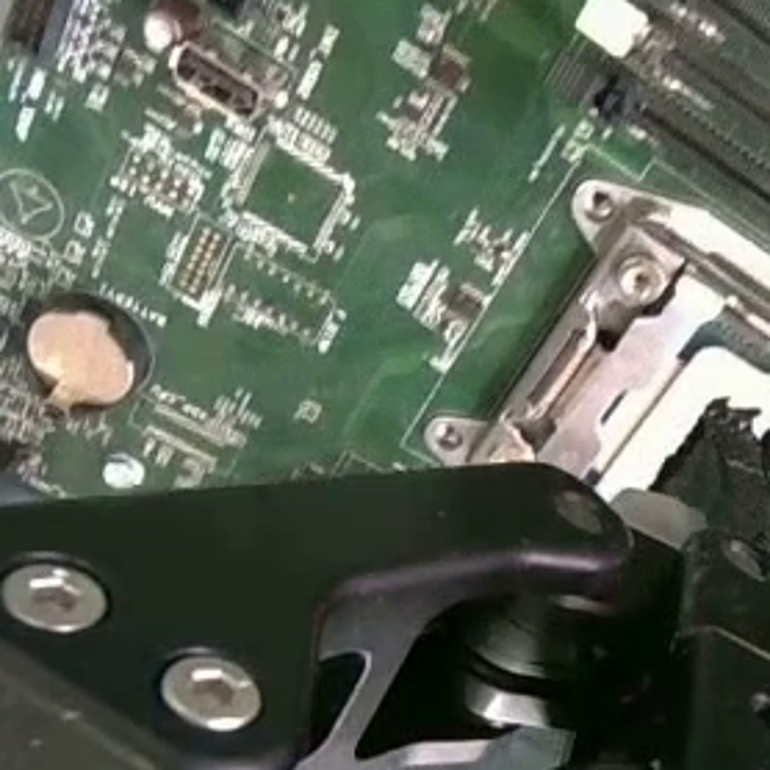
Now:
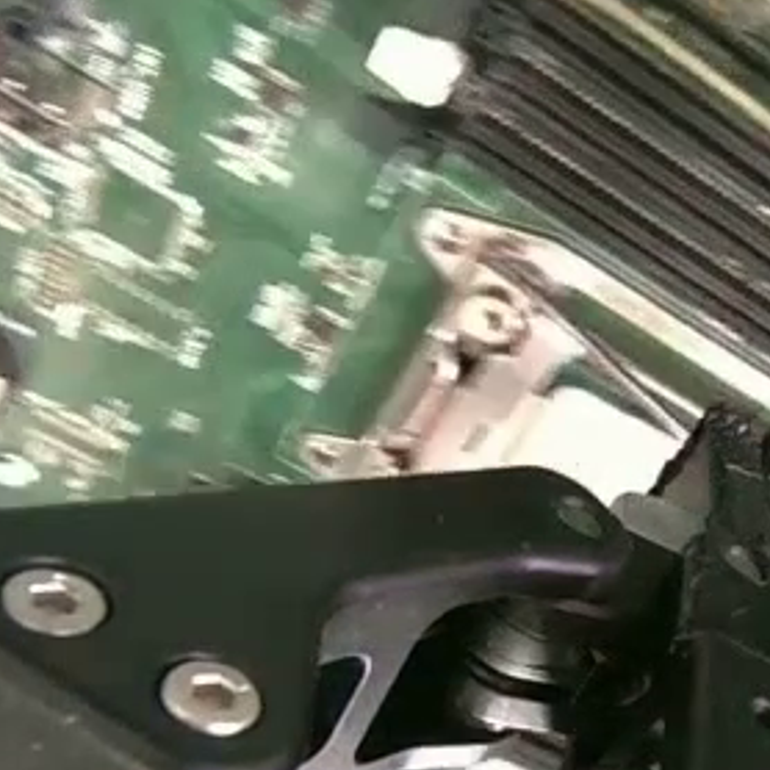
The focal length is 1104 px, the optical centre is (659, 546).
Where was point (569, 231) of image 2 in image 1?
[711, 197]
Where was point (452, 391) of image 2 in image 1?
[597, 360]
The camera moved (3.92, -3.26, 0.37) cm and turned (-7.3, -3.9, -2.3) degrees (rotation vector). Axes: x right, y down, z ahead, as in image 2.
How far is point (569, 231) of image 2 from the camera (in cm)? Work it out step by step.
In image 1: (711, 197)
Lens distortion: small
Without the rotation = (711, 197) rotated by (7.3, 3.9, 2.3) degrees = (809, 36)
Parallax in x = 809 - 569 = 240 px
Pixels from centre = 809 - 659 = 150 px
Depth = (focal length * move right - pixels from centre * move ahead) / parallax = (1104 * 3.92 - 150 * 0.37) / 240 = (4327.68 - 55.5) / 240 = 4272.18 / 240 = 17.8 cm
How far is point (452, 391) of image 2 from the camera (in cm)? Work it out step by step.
In image 1: (597, 360)
Lens distortion: small
Without the rotation = (597, 360) rotated by (7.3, 3.9, 2.3) degrees = (682, 211)
Parallax in x = 682 - 452 = 230 px
Pixels from centre = 682 - 659 = 23 px
Depth = (focal length * move right - pixels from centre * move ahead) / parallax = (1104 * 3.92 - 23 * 0.37) / 230 = (4327.68 - 8.51) / 230 = 4319.17 / 230 = 18.8 cm
